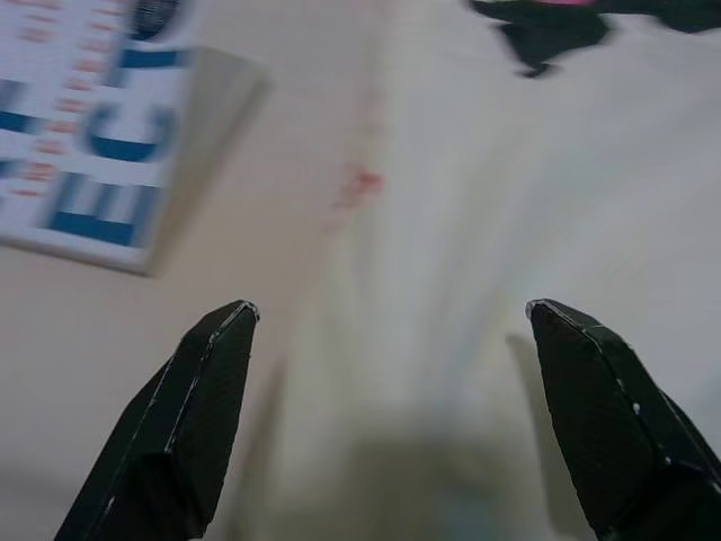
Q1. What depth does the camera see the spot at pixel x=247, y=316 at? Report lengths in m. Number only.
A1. 0.101

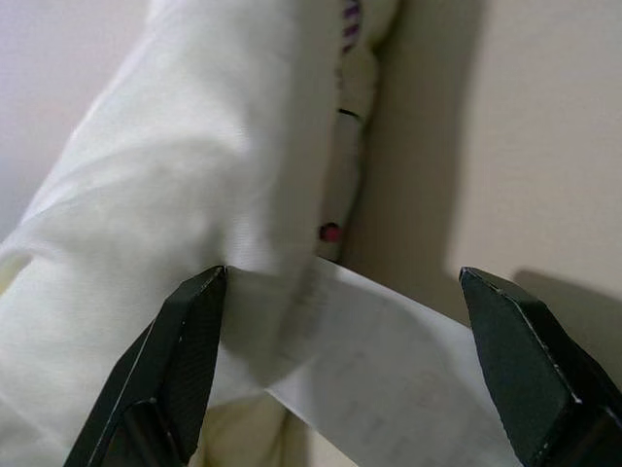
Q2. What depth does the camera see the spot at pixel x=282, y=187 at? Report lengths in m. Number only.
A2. 0.112

